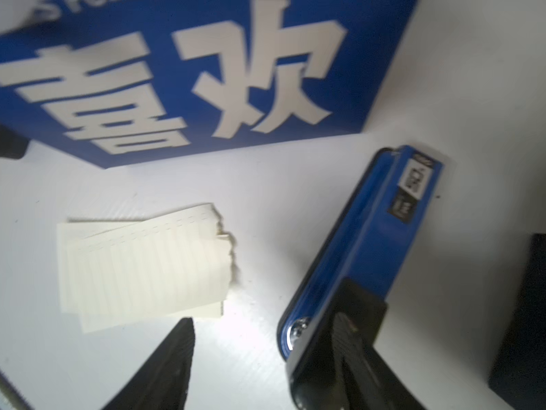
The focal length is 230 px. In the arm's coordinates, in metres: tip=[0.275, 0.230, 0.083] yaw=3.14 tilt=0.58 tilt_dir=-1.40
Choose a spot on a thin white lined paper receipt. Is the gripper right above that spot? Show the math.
Thin white lined paper receipt: pixel (138, 271)
Spot straight below the gripper: (271, 284)
Error right in the image ≈ -0.110 m
Error up in the image ≈ 0.006 m
Image right, in the arm's axes = (cos(yaw), sin(yaw)) = (cos(3.14), sin(3.14)) = (-1.000, 0.002)
Image up, in the arm's axes = (-sin(yaw), cos(yaw)) = (-0.002, -1.000)
Move = error right * image right + error up * image up = -0.110 * (-1.000, 0.002) + 0.006 * (-0.002, -1.000) = (0.110, -0.006) m
New position = tip + move = (0.275, 0.230) + (0.110, -0.006) = (0.385, 0.224) m
Length of the move = sqrt(0.110^2 + (-0.006)^2) = 0.110 m
Lined up (within 0.02 m)? 0.110 >= 0.02, so no
